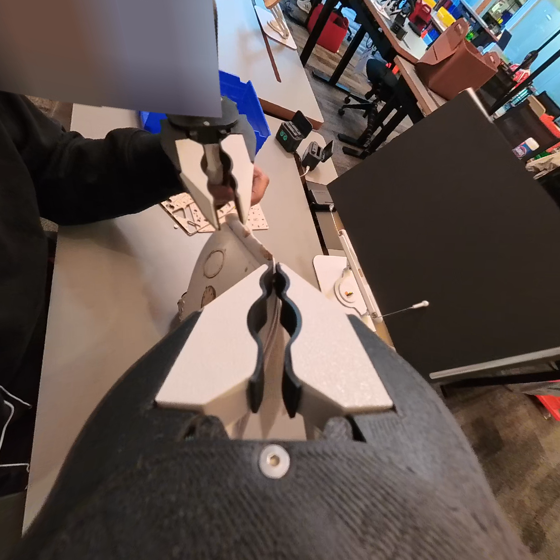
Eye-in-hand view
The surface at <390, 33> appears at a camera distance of 1.976m.
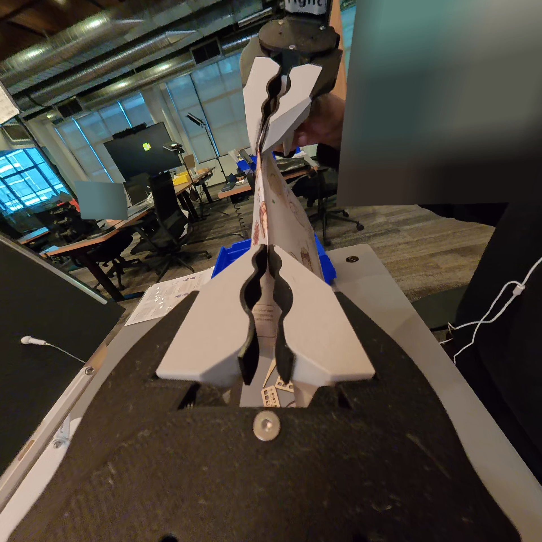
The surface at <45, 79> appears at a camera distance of 4.263m.
